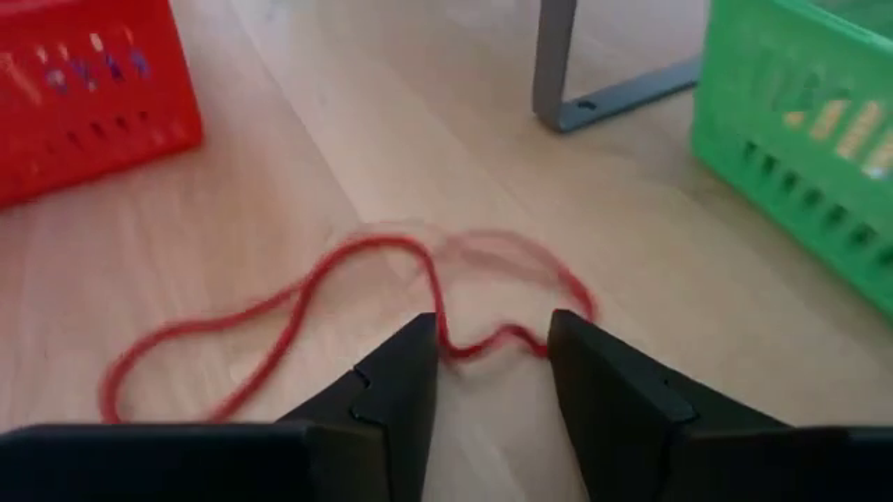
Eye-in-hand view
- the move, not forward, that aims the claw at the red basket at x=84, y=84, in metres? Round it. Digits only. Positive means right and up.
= [-0.12, 0.06]
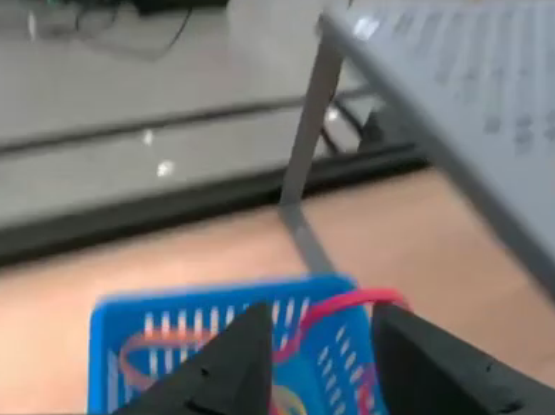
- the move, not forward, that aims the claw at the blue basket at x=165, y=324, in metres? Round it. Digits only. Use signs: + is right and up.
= [-0.06, -0.05]
